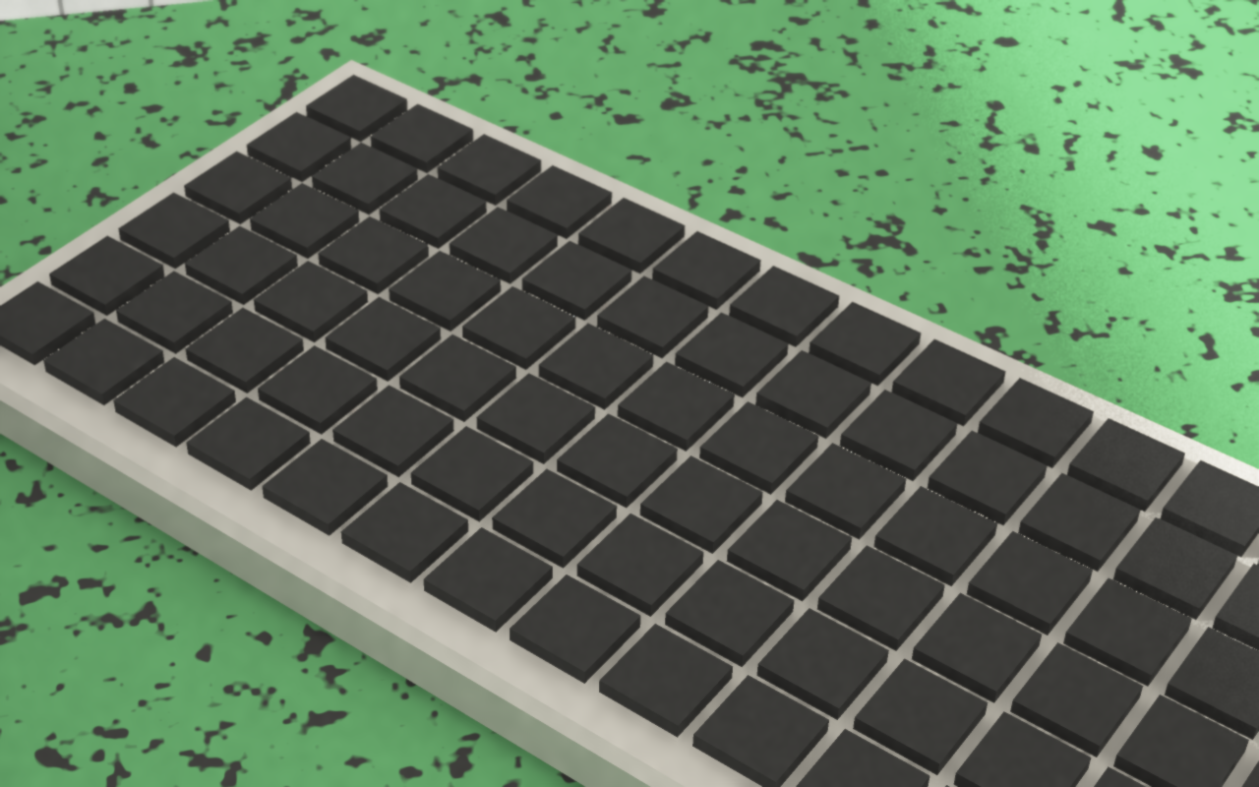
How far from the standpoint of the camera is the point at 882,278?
0.469 metres

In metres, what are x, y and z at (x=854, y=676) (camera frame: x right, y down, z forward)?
(0.038, 0.047, 0.362)

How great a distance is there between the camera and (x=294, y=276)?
0.437m

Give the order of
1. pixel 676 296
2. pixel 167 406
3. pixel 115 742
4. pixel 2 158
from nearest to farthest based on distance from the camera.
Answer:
pixel 115 742
pixel 167 406
pixel 676 296
pixel 2 158

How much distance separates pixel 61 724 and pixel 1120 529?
0.189 metres

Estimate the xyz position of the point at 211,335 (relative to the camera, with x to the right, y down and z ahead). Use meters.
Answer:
(-0.081, -0.011, 0.423)

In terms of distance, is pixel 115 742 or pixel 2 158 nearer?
pixel 115 742

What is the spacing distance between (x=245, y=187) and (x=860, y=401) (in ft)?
0.460

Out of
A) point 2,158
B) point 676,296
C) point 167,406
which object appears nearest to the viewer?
point 167,406

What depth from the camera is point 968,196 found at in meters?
0.492

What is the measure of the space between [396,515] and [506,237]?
0.274 ft

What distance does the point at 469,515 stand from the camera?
0.392 m

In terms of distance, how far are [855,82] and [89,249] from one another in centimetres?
19.1

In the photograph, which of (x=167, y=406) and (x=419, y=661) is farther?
(x=167, y=406)

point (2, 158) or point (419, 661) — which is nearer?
point (419, 661)

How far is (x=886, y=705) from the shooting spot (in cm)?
35.7

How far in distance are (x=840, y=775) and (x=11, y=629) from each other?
0.151m

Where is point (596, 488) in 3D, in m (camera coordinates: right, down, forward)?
(-0.006, 0.017, 0.397)

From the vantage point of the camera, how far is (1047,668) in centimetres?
36.4

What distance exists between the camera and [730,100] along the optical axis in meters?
0.519

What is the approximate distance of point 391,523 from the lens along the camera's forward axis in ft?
1.265

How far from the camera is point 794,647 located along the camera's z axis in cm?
36.6

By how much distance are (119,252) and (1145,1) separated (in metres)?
0.273
